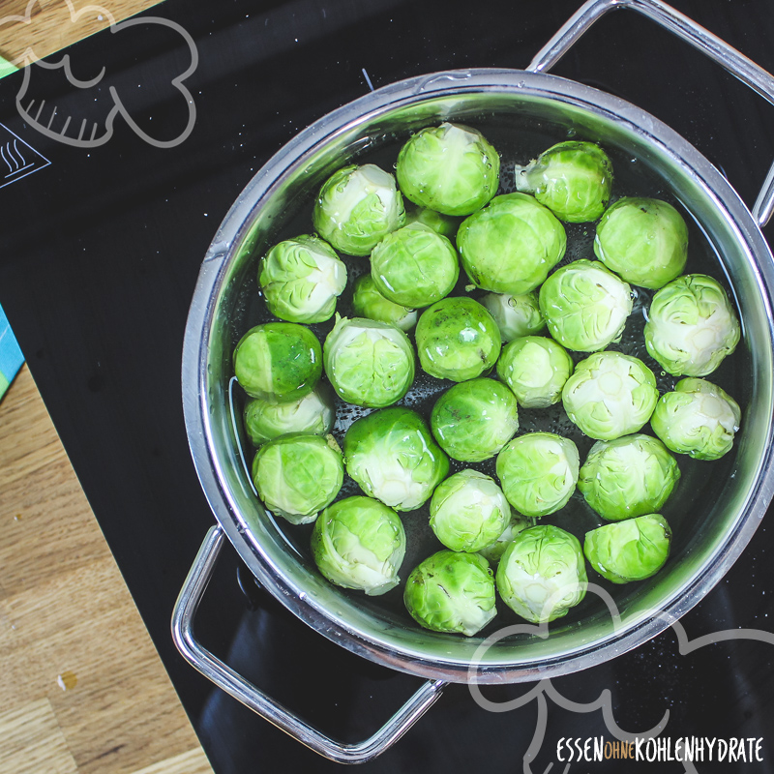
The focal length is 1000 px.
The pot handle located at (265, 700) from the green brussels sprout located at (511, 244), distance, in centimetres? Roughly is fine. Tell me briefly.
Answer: roughly 19 cm
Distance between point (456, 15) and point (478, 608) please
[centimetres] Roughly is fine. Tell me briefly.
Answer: Best guess: 23 cm.
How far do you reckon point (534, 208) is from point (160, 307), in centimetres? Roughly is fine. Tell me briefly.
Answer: My estimate is 15 cm.
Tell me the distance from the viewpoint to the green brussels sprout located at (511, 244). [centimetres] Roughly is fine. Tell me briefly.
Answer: It's roughly 38 cm from the lens.
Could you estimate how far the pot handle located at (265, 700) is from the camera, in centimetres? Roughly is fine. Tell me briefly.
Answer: Somewhere near 37 cm.
